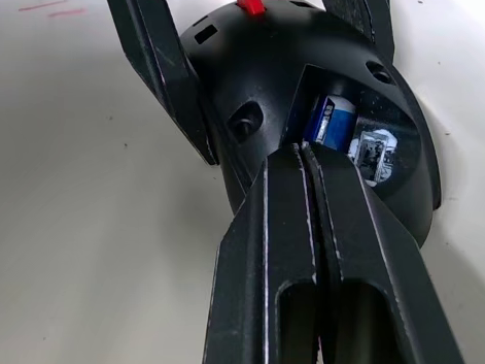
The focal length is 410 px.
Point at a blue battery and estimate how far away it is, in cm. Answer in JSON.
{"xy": [331, 125], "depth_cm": 10.3}
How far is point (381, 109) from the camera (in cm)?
10.6
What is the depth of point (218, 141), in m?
0.111
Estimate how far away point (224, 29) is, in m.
0.123
